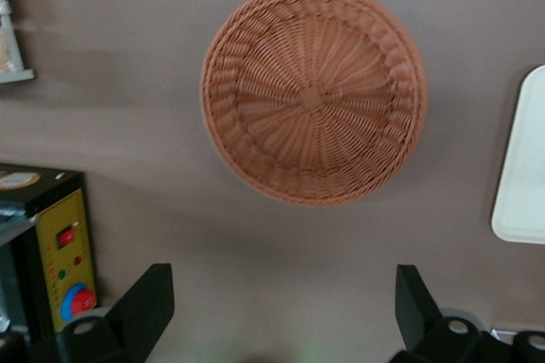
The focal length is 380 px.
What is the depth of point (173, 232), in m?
0.628
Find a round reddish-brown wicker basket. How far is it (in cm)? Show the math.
Location: (314, 84)
Opposite edges: (202, 93), (427, 93)
Span in the image = 427 - 202 = 225 px
True span ≈ 28.9 cm
Depth = focal length · true span / span in the image = 380 · 28.9 / 225 = 48.8 cm
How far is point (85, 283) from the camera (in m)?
0.627
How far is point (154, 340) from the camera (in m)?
0.129
